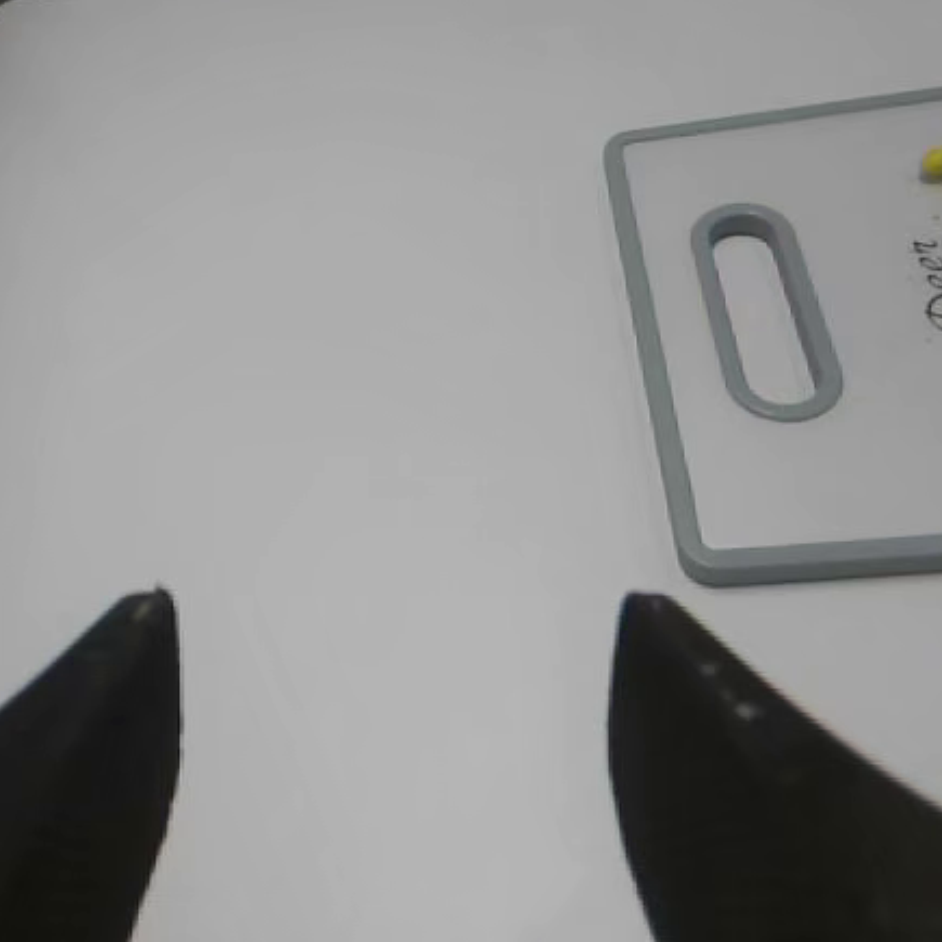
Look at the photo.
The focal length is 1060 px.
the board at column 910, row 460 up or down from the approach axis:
down
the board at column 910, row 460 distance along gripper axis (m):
0.235
